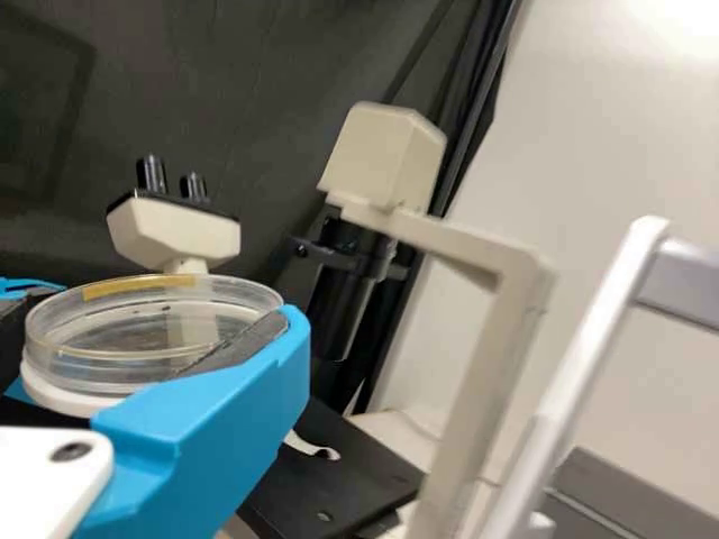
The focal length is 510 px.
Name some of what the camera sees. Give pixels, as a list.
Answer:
- tan strip (138, 286)

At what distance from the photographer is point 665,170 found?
96.7cm

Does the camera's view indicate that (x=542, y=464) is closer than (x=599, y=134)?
Yes

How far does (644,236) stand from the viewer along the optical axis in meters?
0.383

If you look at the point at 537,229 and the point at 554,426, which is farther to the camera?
the point at 537,229

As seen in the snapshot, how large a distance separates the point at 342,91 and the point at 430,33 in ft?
0.895

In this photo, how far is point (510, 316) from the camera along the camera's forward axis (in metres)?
0.329

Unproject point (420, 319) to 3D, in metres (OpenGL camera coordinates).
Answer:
(0.145, -0.119, -1.192)

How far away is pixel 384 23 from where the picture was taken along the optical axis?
1.026 meters

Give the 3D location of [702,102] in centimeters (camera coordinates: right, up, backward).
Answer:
(64.0, 31.0, -94.5)

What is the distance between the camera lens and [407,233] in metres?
0.381

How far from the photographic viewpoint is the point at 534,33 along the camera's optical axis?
3.774ft

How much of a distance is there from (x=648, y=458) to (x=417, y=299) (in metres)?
0.550

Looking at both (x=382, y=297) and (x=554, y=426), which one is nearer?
(x=554, y=426)

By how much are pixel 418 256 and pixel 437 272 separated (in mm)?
65

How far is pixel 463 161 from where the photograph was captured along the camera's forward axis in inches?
48.03

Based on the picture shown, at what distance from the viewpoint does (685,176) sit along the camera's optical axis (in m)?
0.948

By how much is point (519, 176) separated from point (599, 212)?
0.189 metres
